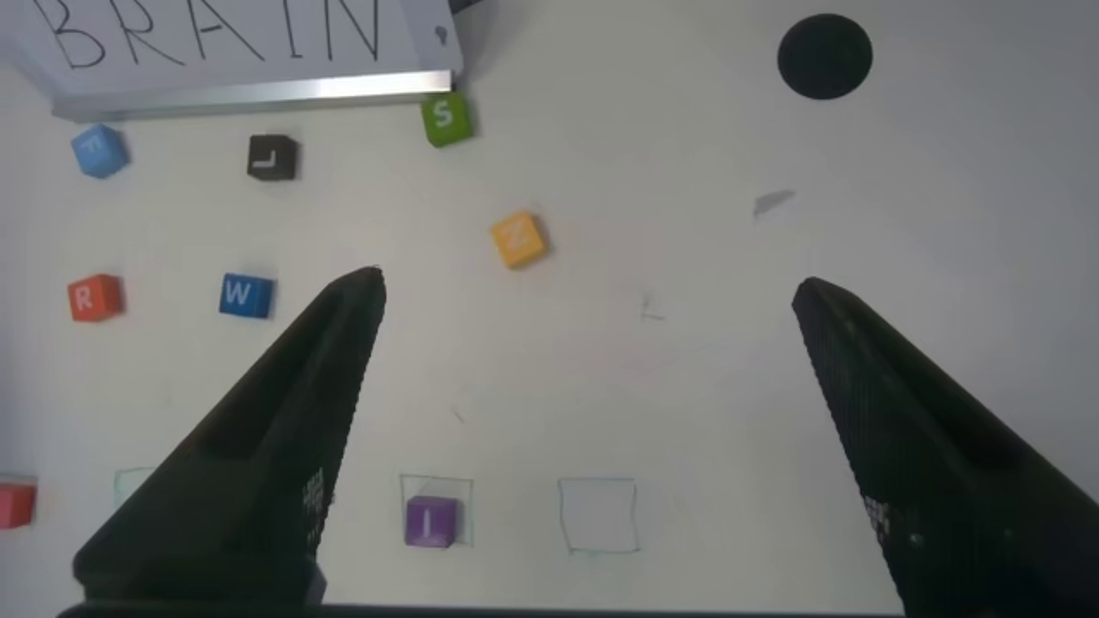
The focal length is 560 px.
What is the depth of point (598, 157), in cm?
38.3
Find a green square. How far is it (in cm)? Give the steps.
Position in the image: (443, 110)
Opposite edges: (441, 94), (452, 143)
Apparent size = √((452 - 441)² + (143 - 94)²) = 50 px
Actual size ≈ 3.4 cm
Distance from the camera = focal length × actual size / apparent size = 560 × 3.4 / 50 = 38.1 cm
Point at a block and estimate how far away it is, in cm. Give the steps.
Position in the image: (97, 145)
Opposite edges: (91, 128), (108, 175)
Apparent size = √((108 - 91)² + (175 - 128)²) = 50 px
Actual size ≈ 3.7 cm
Distance from the camera = focal length × actual size / apparent size = 560 × 3.7 / 50 = 41.4 cm
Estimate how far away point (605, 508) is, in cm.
36.4
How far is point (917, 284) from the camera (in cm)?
34.6
